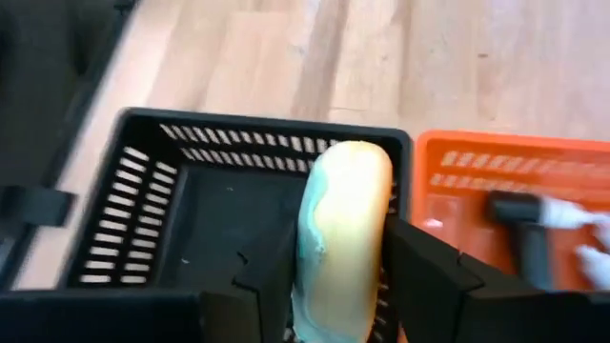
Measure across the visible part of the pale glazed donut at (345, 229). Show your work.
Real size ~ 2.5 cm
Edge pixels: (297, 237), (381, 248)
Size in pixels = sqrt((381 - 297)**2 + (248 - 237)**2) = 85 px
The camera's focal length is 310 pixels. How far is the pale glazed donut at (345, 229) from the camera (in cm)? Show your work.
Depth = focal length * real size / size in pixels = 310 * 2.5 / 85 = 9.1 cm
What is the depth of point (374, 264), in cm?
9.1
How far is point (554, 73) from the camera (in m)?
0.194
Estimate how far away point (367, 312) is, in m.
0.093
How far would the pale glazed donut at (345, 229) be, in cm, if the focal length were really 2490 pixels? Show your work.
Depth = focal length * real size / size in pixels = 2490 * 2.5 / 85 = 73.2 cm
